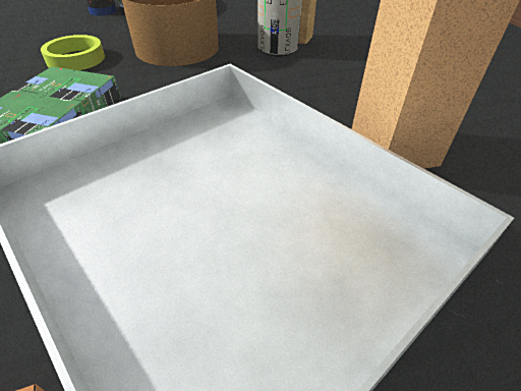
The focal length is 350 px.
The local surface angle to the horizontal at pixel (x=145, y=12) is 90 degrees.
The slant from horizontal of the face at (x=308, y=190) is 0 degrees.
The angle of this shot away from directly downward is 46 degrees.
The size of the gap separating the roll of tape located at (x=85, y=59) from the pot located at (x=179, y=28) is 5.2 cm.
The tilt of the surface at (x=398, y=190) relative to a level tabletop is 88 degrees.
